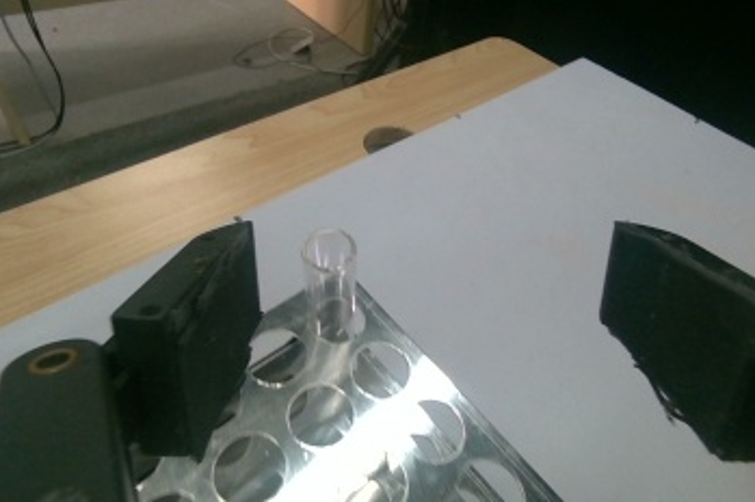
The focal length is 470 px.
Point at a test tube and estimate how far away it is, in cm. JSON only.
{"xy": [329, 249], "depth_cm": 12.8}
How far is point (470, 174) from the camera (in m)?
0.334
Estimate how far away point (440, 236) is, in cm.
29.0
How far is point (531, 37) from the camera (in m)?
1.194
